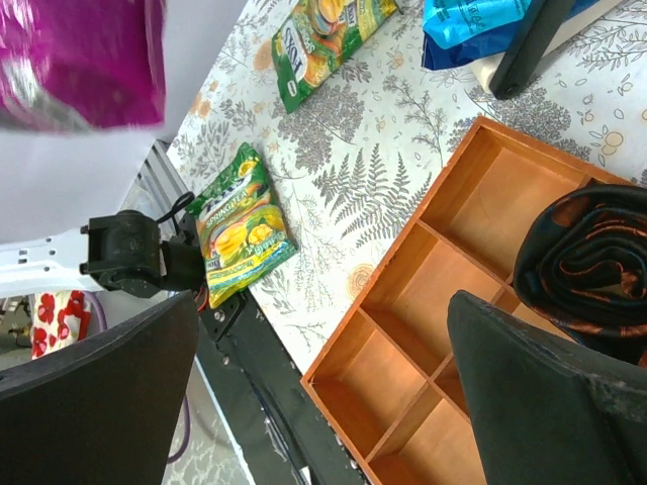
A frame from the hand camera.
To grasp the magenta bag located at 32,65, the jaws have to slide left.
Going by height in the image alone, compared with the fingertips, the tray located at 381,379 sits lower.
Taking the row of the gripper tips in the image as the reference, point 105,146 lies above it.
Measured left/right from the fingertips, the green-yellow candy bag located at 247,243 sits 0.087 metres to the left.
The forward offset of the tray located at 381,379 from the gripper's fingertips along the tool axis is 0.073 metres.
